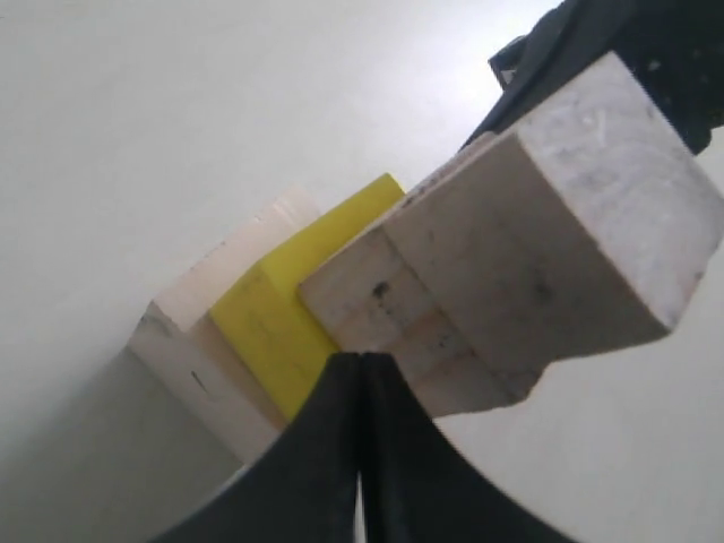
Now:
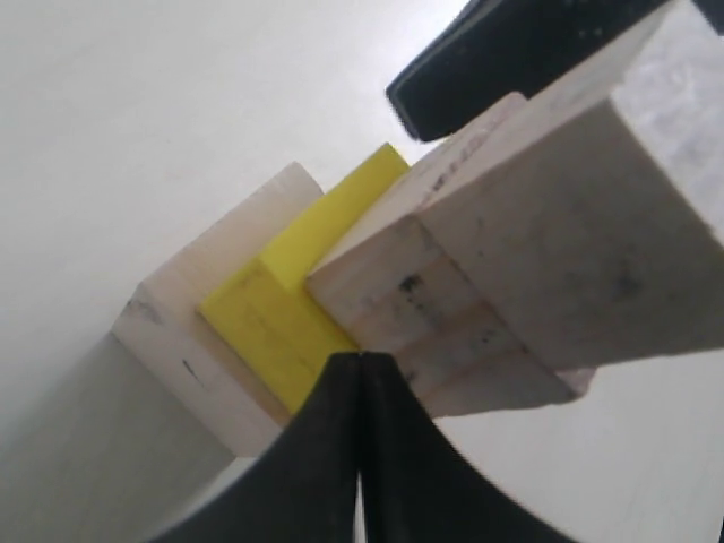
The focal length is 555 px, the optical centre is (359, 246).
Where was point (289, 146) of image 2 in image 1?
[292, 170]
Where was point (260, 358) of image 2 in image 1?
[261, 365]
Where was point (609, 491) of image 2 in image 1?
[612, 501]
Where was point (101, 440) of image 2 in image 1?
[117, 449]
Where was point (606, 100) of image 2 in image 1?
[514, 134]
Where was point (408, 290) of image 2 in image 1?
[379, 296]
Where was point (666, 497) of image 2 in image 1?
[672, 507]
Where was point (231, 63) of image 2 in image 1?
[238, 95]
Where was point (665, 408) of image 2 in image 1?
[669, 419]
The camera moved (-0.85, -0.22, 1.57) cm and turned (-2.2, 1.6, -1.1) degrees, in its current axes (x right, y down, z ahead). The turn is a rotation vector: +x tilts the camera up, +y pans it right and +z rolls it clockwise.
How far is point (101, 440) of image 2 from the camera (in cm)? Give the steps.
In image 1: (117, 449)
Lens distortion: small
With the camera's turn undone = (117, 449) rotated by (2.2, -1.6, 1.1) degrees = (98, 423)
Disparity in y = 423 - 440 = -17 px
Pixels from centre = 423 - 246 = 177 px
Depth = (focal length * move down - pixels from centre * move ahead) / disparity = (555 * (-0.22) - 177 * 1.57) / (-17) = (-122.1 - 277.89) / (-17) = -399.99 / (-17) = 23.5 cm
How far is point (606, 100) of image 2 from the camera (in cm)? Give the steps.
In image 1: (514, 134)
Lens distortion: small
With the camera's turn undone = (514, 134) rotated by (2.2, -1.6, 1.1) degrees = (501, 115)
Disparity in x = 501 - 606 = -105 px
Pixels from centre = 501 - 359 = 142 px
Depth = (focal length * move right - pixels from centre * move ahead) / disparity = (555 * (-0.85) - 142 * 1.57) / (-105) = (-471.75 - 222.94) / (-105) = -694.69 / (-105) = 6.6 cm
